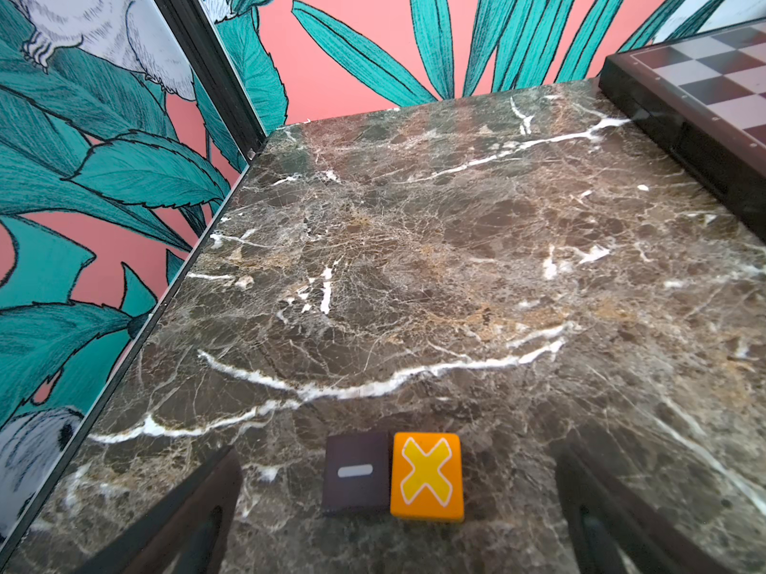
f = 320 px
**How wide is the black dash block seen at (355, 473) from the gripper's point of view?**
~3.0 centimeters

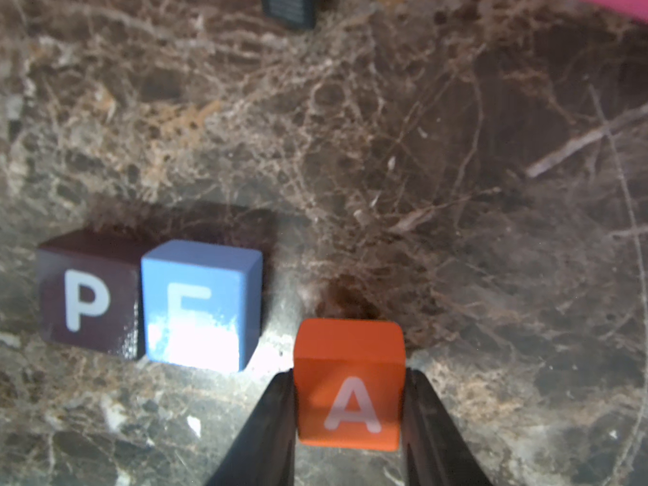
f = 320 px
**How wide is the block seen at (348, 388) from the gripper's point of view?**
~2.8 centimeters

